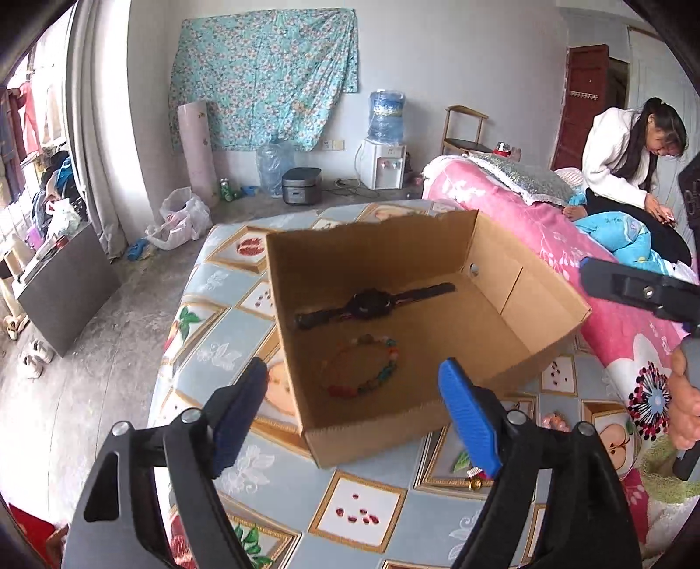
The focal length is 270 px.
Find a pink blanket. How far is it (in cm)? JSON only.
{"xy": [568, 244], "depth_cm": 45.4}
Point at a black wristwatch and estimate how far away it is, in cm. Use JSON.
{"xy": [372, 303], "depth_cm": 33.2}
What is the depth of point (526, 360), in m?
0.16
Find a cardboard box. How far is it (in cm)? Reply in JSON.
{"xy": [516, 350], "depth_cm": 29.5}
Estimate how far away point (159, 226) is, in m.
1.17
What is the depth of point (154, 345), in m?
0.81
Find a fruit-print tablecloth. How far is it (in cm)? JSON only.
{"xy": [218, 306], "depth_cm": 34.2}
